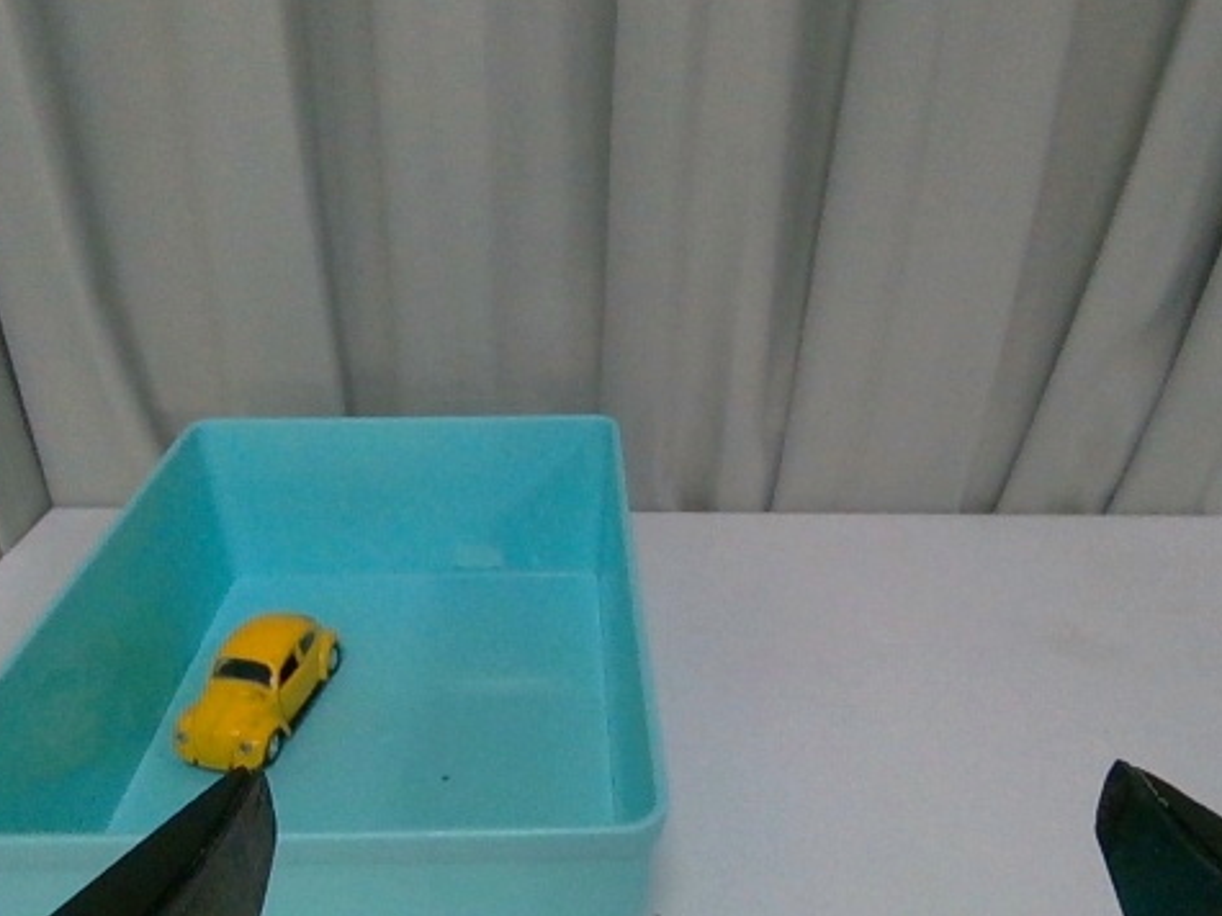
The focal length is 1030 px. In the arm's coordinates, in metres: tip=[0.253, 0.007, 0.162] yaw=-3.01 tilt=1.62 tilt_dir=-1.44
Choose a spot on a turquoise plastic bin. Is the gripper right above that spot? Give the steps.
Turquoise plastic bin: pixel (466, 788)
Where the gripper would land: below the picture
Error right in the picture ≈ -0.054 m
Error up in the picture ≈ 0.281 m
Picture right, in the arm's axes = (cos(yaw), sin(yaw)) = (cos(-3.01), sin(-3.01)) = (-0.991, -0.131)
Picture up, in the arm's axes = (-sin(yaw), cos(yaw)) = (0.131, -0.991)
Move = error right × picture right + error up × picture up = -0.054 × (-0.991, -0.131) + 0.281 × (0.131, -0.991) = (0.090, -0.271) m
New position = tip + move = (0.253, 0.007) + (0.090, -0.271) = (0.343, -0.264) m
Length of the move = √(0.090² + (-0.271)²) = 0.286 m
Lined up (within 0.02 m)? 0.286 ≥ 0.02, so no
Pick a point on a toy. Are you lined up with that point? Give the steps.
Toy: pixel (279, 659)
Where the gripper would land: below the picture
Error right in the picture ≈ -0.142 m
Error up in the picture ≈ 0.319 m
Picture right, in the arm's axes = (cos(yaw), sin(yaw)) = (cos(-3.01), sin(-3.01)) = (-0.991, -0.131)
Picture up, in the arm's axes = (-sin(yaw), cos(yaw)) = (0.131, -0.991)
Move = error right × picture right + error up × picture up = -0.142 × (-0.991, -0.131) + 0.319 × (0.131, -0.991) = (0.183, -0.298) m
New position = tip + move = (0.253, 0.007) + (0.183, -0.298) = (0.436, -0.291) m
Length of the move = √(0.183² + (-0.298)²) = 0.350 m
Lined up (within 0.02 m)? 0.350 ≥ 0.02, so no
